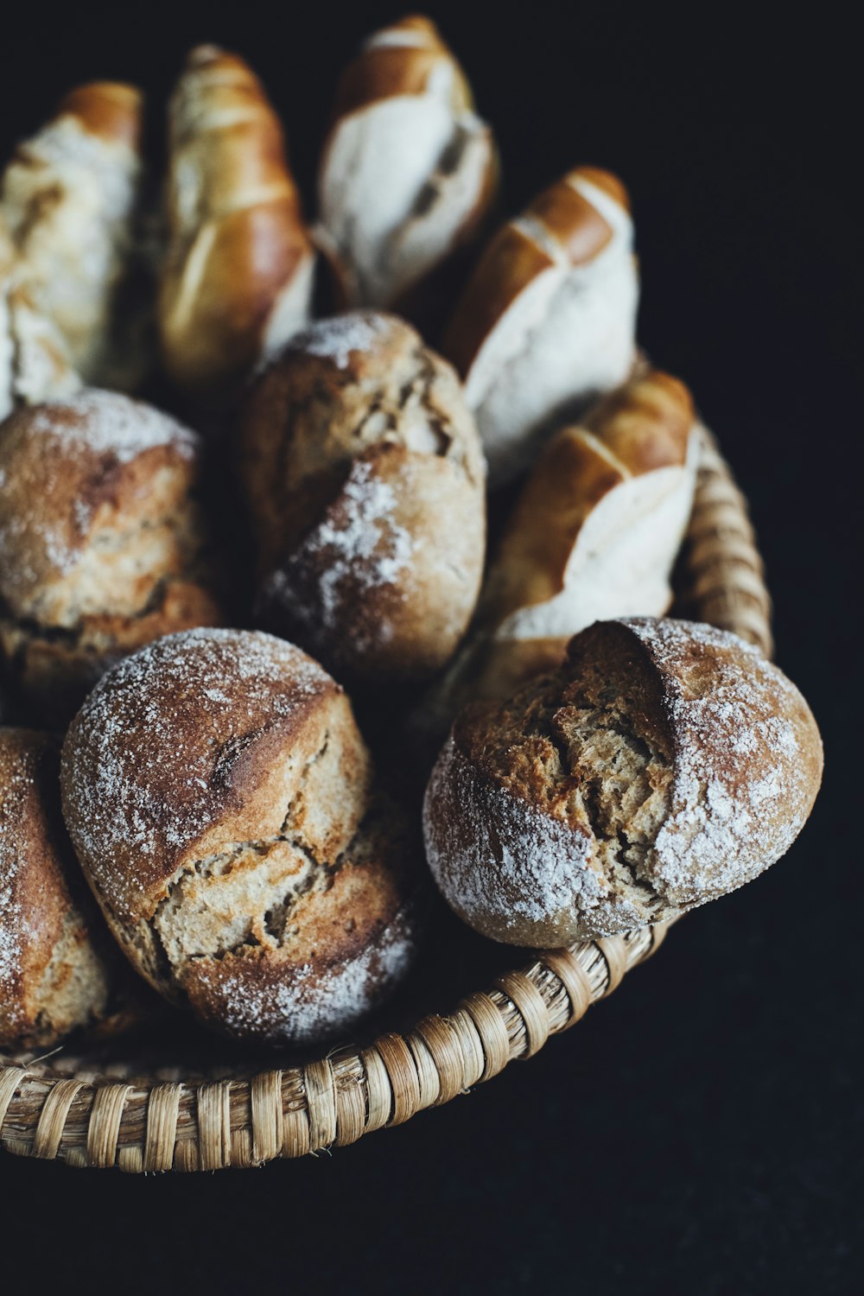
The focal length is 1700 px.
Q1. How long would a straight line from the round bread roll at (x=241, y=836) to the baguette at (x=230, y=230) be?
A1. 0.190 m.

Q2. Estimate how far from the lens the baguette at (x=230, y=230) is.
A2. 0.488 m.

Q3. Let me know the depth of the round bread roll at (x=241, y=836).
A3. 0.392 m.

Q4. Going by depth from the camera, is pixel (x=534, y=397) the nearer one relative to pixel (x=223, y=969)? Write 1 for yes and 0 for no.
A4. 0

